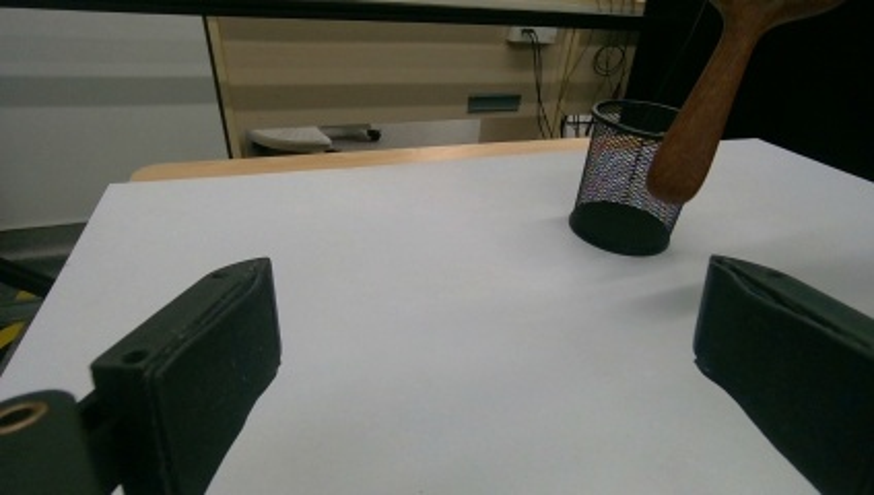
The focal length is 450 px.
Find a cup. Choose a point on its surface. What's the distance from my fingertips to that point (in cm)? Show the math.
Where the fingertips would meet: at (475, 277), depth ≈ 11.4 cm
Cup: at (623, 221), depth ≈ 34.2 cm
Forward = object depth − fingertip depth = 34.2 − 11.4 = 22.8 cm
Right of the fingertips ≈ 13.3 cm
Down from the fingertips ≈ -2.7 cm
Distance = √(forward² + right² + down²) = √(22.8² + 13.3² + (-2.7)²) = 26.5 cm
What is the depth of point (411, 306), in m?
0.281
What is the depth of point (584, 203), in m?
0.362
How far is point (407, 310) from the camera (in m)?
0.279
